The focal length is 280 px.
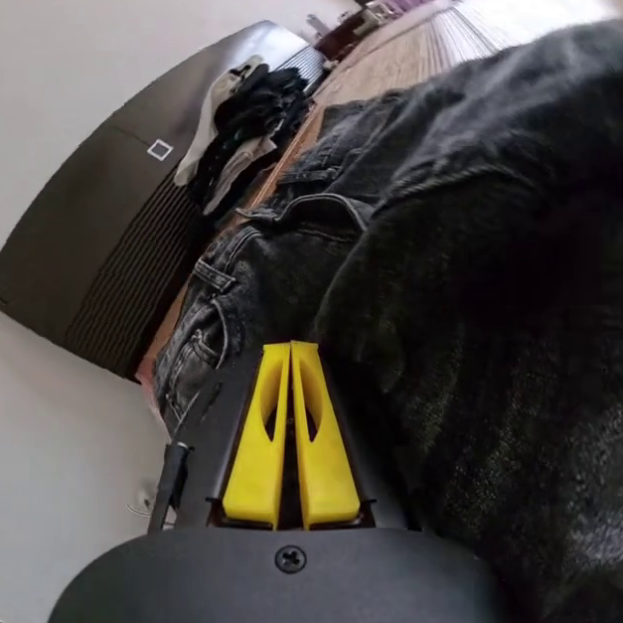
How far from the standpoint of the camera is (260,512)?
0.181 ft

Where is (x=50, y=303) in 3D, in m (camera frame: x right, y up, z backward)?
(-0.790, 0.052, -0.623)

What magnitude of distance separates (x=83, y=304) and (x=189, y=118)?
34.62 inches

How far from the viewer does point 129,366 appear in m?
0.767

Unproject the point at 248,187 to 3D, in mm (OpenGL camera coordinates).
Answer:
(-179, 374, -787)

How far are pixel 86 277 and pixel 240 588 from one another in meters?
0.973

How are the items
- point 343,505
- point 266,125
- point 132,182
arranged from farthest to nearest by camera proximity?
point 132,182, point 266,125, point 343,505

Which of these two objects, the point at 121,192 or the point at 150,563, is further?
the point at 121,192

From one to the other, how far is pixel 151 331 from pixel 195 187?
48.6cm

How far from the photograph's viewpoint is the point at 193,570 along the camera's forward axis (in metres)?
0.036

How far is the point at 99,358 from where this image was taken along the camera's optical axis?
70.7 cm

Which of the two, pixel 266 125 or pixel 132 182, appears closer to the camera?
pixel 266 125

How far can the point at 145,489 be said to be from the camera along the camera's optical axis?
0.783 meters

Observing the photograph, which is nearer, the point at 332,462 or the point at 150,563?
the point at 150,563

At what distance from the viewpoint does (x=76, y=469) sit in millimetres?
624

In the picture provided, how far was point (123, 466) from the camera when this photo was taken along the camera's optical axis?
757mm

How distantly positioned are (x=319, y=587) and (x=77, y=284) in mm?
981

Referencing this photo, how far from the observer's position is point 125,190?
80.7cm

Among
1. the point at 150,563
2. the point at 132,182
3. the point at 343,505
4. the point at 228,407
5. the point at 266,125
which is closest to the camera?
the point at 150,563

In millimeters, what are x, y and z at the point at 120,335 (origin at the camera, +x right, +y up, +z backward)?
(-599, -61, -755)

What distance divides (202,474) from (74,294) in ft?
3.069

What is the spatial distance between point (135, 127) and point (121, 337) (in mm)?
834

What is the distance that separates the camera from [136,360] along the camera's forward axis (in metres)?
0.783
